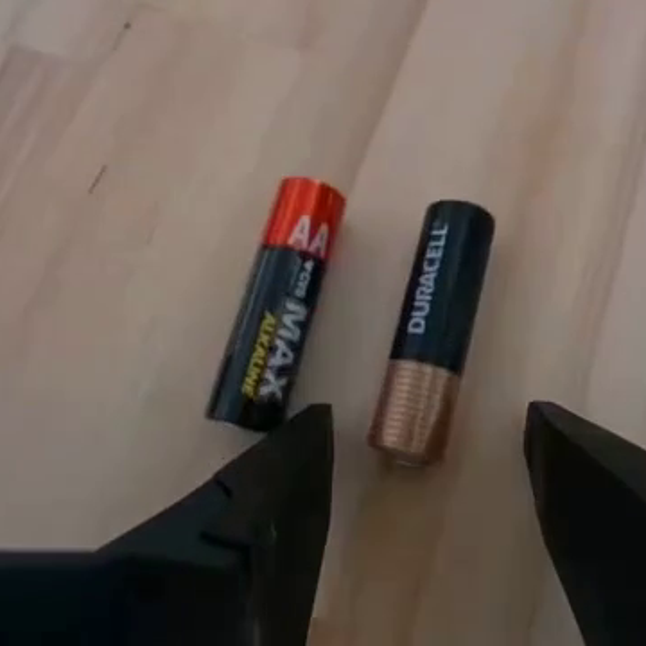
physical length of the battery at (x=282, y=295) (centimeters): 4.7
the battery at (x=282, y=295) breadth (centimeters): 1.3
